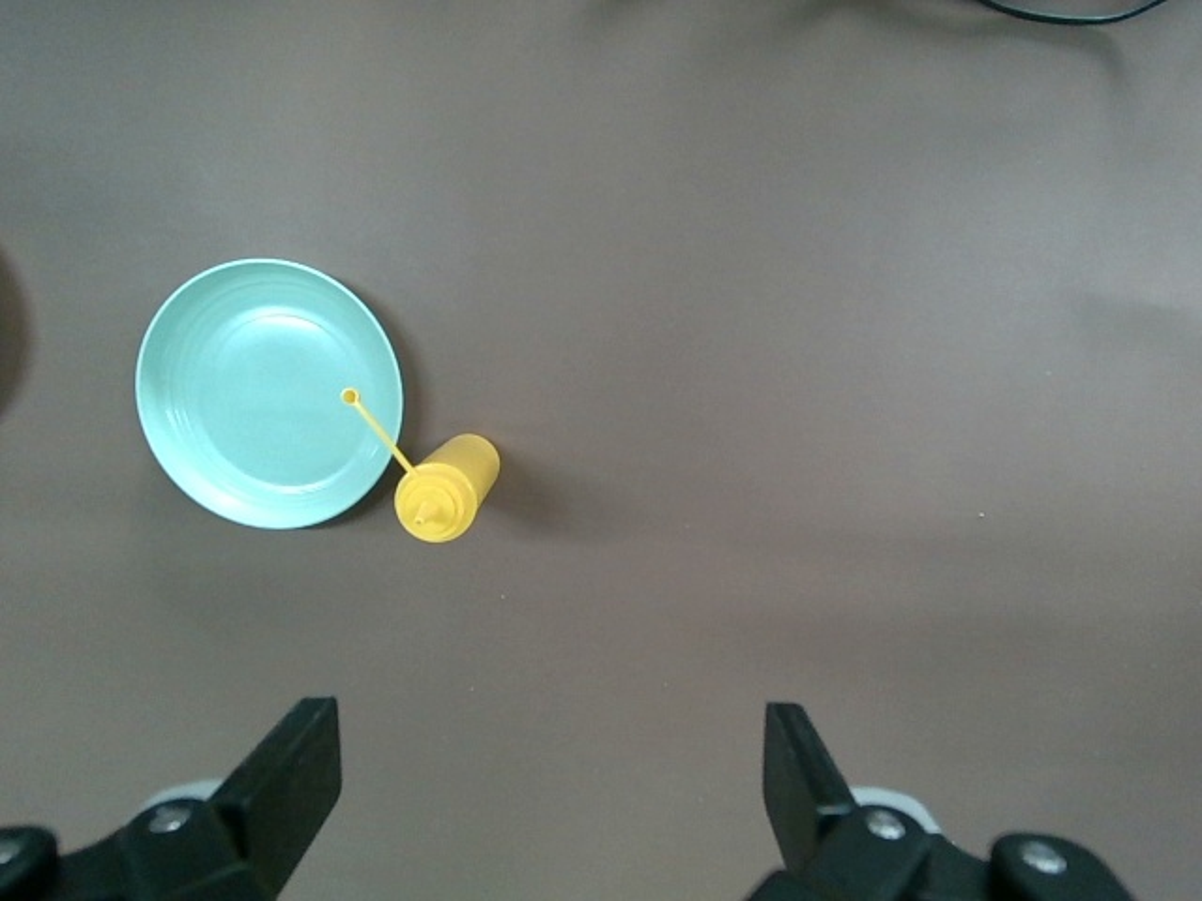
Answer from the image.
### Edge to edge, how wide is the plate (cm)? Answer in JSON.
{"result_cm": 19.8}

